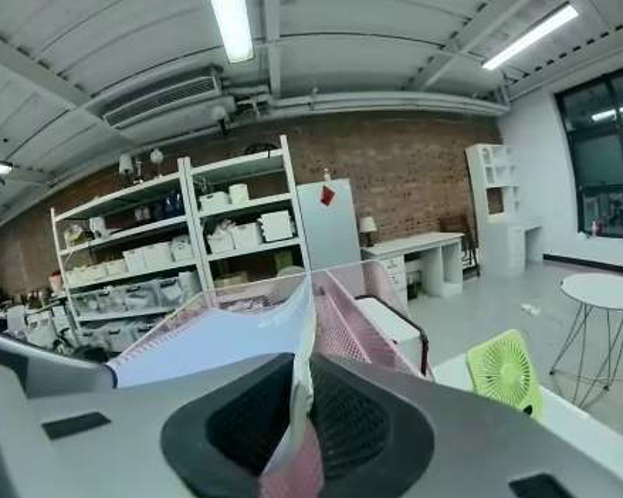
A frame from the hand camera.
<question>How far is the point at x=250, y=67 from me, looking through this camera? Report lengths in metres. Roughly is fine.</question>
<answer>1.8</answer>
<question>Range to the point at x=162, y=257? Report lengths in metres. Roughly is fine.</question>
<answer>1.9</answer>
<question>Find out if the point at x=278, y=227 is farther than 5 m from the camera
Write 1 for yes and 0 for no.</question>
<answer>0</answer>
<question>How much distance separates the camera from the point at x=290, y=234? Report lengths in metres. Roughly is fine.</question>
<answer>2.0</answer>
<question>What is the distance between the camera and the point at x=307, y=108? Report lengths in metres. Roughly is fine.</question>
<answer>2.3</answer>
